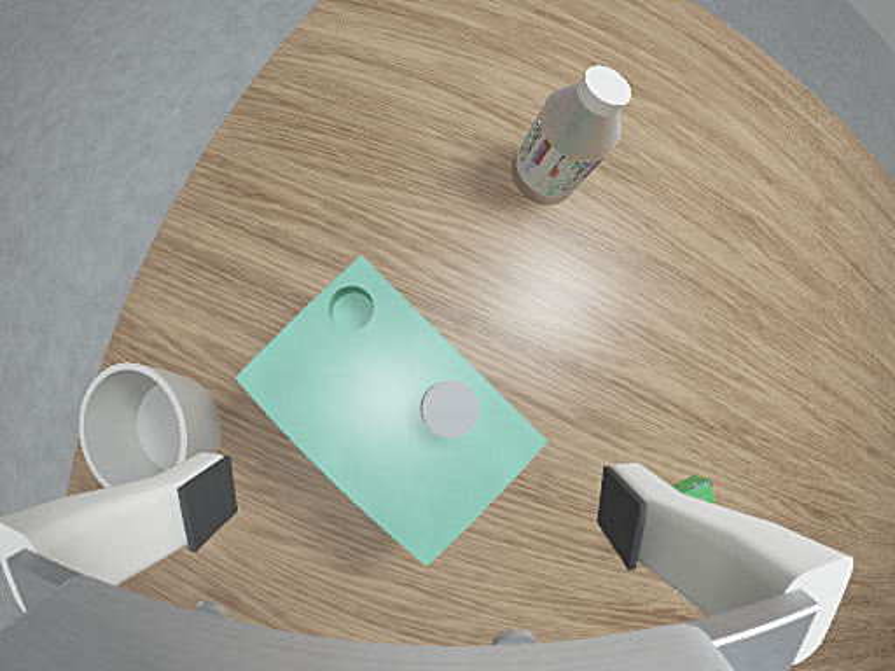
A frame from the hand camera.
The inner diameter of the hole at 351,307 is 2.4 cm.
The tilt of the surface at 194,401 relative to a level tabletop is 86°.
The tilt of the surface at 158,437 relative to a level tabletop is 0°.
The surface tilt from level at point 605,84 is 0°.
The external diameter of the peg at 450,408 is 2.9 cm.
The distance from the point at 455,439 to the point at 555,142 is 19.0 cm.
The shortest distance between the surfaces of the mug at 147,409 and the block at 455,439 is 3.9 cm.
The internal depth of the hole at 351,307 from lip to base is 1.7 cm.
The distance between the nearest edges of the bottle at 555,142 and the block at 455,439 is 13.7 cm.
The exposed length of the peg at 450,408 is 1.1 cm.
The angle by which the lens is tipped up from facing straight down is 11°.
